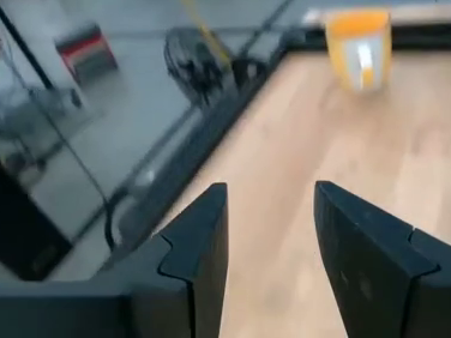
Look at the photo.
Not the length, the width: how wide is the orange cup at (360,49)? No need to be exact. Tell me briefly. The physical width of the orange cup at (360,49) comes out to 0.08 m.
